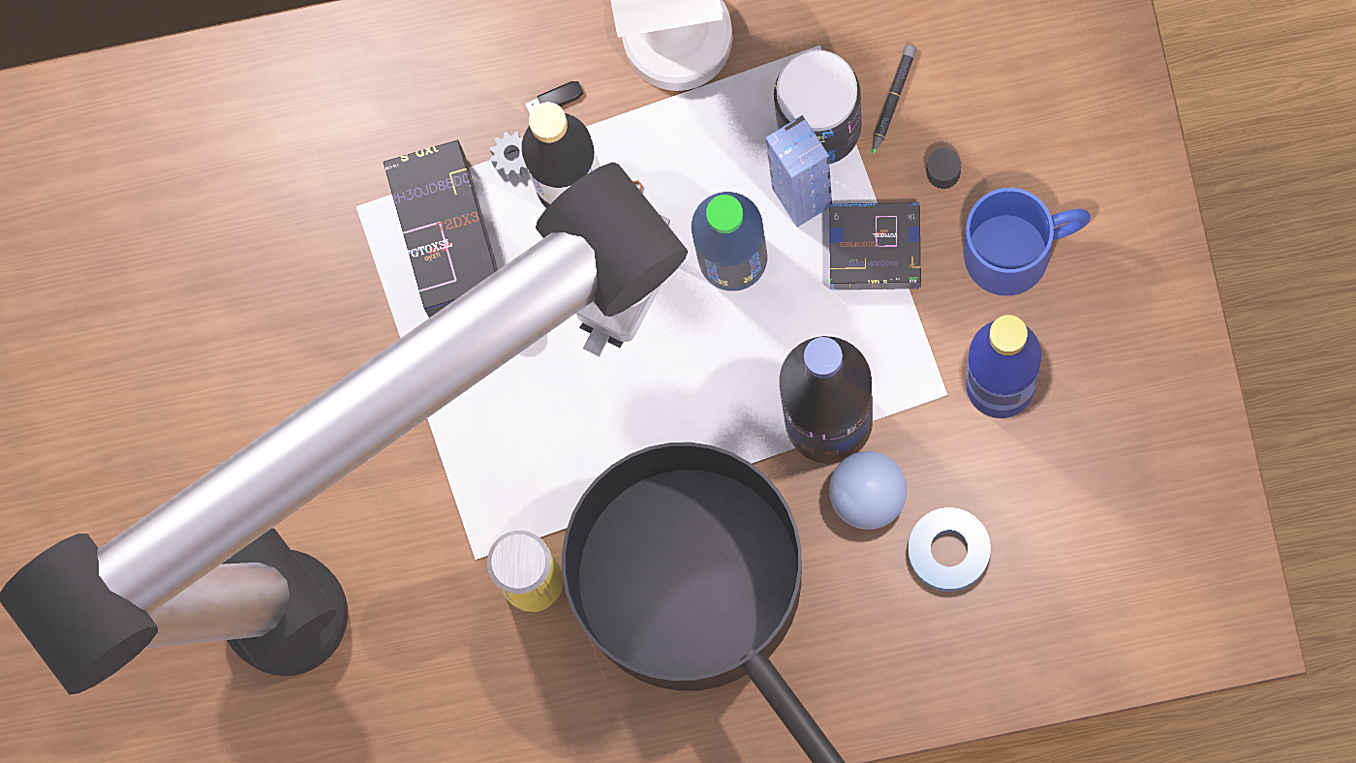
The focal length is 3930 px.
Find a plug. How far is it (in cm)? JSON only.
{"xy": [558, 95], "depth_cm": 344.4}
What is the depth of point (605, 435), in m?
3.396
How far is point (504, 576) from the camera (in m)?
3.246
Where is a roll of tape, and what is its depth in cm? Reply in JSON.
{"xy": [955, 526], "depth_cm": 334.9}
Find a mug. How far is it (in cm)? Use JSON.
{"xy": [1013, 239], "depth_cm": 340.6}
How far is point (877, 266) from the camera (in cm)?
338.1
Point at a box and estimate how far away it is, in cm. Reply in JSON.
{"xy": [799, 170], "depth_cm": 323.5}
